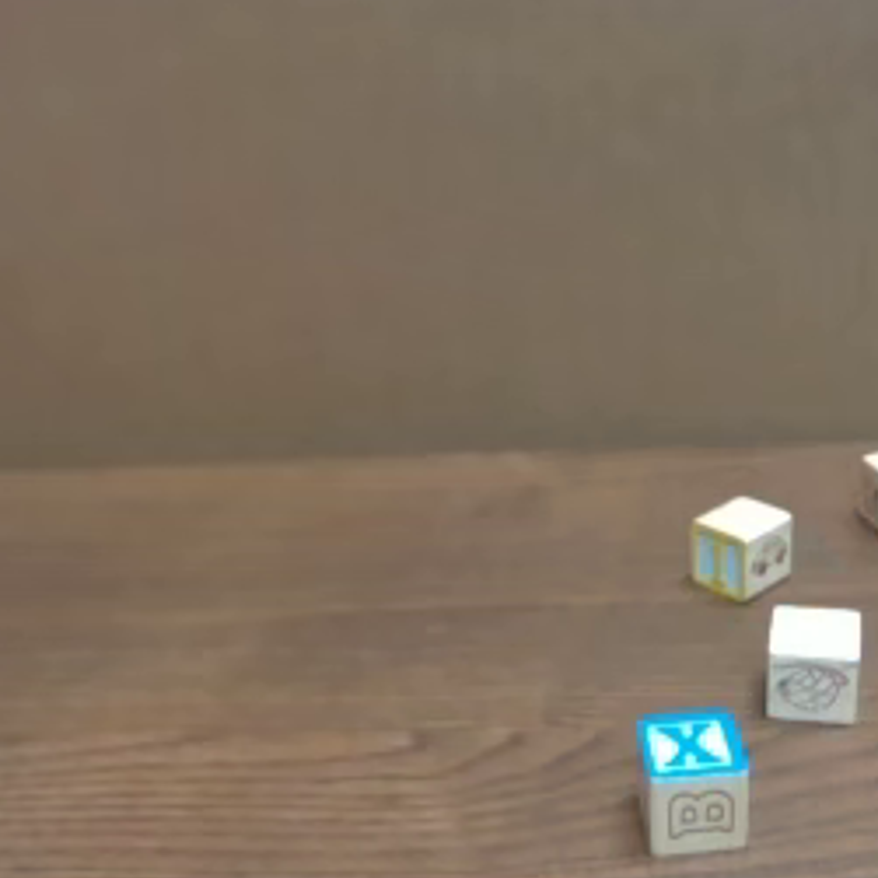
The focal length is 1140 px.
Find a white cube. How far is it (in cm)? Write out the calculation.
Pixel: (813, 634)
Edge pixels: (813, 610), (813, 722)
Size in pixels = 722 - 610 = 112 px
Real size ≈ 3.8 cm
Depth = focal length × real size / size in pixels = 1140 × 3.8 / 112 = 38.7 cm
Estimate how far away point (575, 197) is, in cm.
56.1
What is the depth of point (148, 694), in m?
0.441
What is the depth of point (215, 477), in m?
0.620
